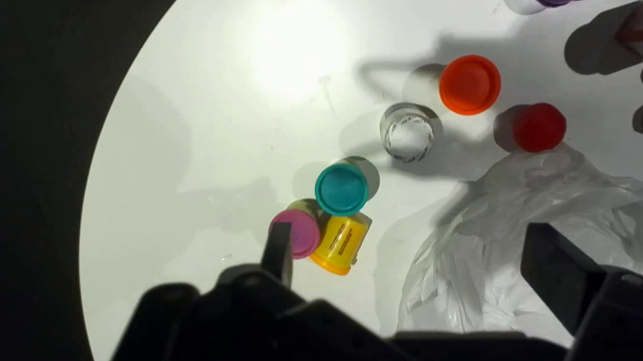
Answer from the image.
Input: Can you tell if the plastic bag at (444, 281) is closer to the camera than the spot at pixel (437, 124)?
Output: yes
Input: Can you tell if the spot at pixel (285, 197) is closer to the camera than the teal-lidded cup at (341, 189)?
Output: no
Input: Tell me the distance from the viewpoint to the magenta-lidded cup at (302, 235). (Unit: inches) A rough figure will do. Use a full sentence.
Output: The distance between the lens and the magenta-lidded cup at (302, 235) is 17 inches.
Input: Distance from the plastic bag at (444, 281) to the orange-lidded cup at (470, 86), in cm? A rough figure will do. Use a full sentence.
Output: The distance separating the orange-lidded cup at (470, 86) and the plastic bag at (444, 281) is roughly 17 centimetres.
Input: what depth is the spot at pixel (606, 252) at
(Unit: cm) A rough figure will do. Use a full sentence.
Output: The spot at pixel (606, 252) lies at roughly 44 centimetres from the camera.
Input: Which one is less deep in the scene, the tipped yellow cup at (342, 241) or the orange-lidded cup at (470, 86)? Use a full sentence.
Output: Out of the tipped yellow cup at (342, 241) and the orange-lidded cup at (470, 86), closest to the camera is the orange-lidded cup.
